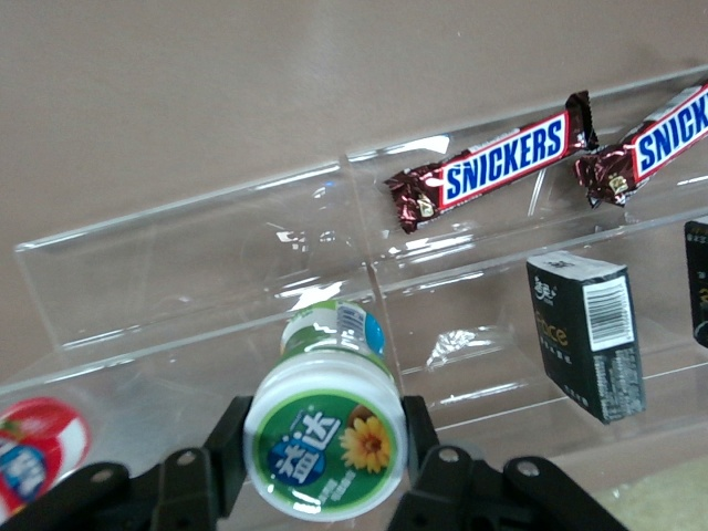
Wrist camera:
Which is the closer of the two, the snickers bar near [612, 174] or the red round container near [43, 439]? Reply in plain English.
I'd say the red round container.

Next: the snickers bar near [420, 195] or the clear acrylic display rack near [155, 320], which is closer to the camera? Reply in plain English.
That would be the snickers bar.

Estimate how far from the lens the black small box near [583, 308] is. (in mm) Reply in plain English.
Around 192 millimetres.

